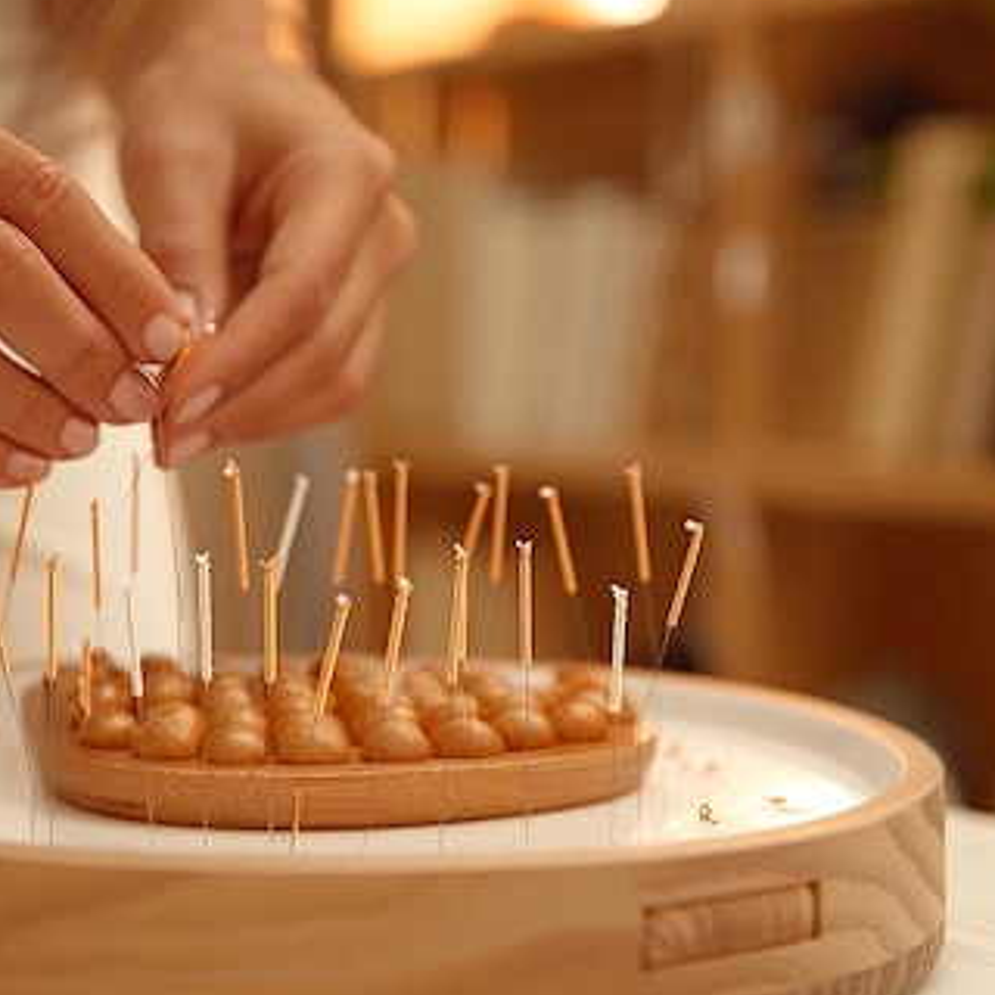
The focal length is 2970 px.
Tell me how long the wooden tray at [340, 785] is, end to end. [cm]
around 14.0 cm
